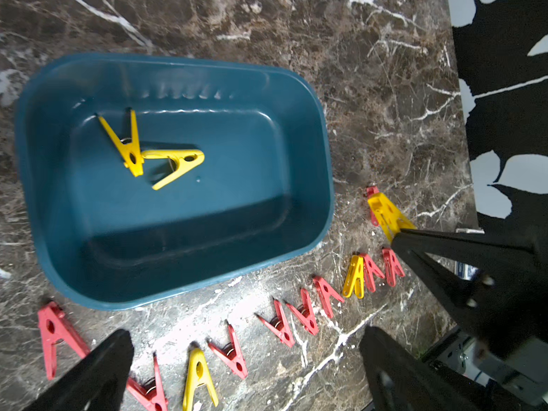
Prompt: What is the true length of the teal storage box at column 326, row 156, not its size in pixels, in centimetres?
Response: Looks like 24.6 centimetres.

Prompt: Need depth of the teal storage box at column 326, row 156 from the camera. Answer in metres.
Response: I'd say 0.241 metres.

